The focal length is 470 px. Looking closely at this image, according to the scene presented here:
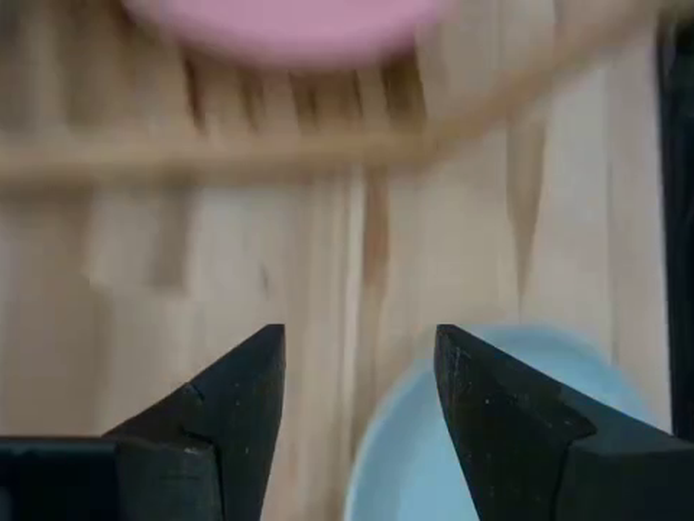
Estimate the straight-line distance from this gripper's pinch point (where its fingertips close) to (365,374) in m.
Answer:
0.154

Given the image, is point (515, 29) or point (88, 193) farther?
point (515, 29)

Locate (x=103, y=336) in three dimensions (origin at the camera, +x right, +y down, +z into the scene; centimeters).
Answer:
(-11.4, 3.5, 21.2)

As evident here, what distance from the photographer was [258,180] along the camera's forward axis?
0.822ft

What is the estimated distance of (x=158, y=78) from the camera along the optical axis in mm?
236

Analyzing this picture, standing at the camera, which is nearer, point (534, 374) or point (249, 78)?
point (534, 374)

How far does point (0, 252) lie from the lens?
201mm

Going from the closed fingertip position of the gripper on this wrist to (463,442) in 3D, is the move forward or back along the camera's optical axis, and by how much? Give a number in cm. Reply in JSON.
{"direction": "back", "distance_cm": 2.0}

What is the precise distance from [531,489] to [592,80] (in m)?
0.371

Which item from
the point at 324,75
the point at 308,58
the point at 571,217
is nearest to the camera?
the point at 308,58

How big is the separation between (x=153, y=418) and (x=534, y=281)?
0.290 meters

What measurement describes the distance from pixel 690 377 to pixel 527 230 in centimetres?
17.0

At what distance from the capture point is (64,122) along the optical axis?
21.7cm

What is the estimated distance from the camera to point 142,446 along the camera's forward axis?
0.119ft

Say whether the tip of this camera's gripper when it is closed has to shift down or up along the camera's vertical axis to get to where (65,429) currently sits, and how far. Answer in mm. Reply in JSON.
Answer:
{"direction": "down", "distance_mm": 55}

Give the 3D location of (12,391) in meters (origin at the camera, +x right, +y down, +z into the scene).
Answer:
(-0.146, 0.057, 0.195)

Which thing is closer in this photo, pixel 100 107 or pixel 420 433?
pixel 100 107

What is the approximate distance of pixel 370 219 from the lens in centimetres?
27.3

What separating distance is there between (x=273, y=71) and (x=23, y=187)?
0.454 feet

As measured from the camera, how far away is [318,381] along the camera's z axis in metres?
0.248

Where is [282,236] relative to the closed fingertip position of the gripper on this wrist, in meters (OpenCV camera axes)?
(-0.040, -0.033, 0.142)

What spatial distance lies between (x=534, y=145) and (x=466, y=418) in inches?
11.18

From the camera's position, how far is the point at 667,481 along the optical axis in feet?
0.149

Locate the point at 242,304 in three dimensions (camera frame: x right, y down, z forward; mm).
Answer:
(-54, 23, 239)

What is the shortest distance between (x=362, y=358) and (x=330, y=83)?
15.5 centimetres

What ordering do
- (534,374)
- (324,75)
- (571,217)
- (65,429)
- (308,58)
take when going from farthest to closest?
(571,217), (324,75), (308,58), (65,429), (534,374)

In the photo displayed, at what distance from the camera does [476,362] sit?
0.275 ft
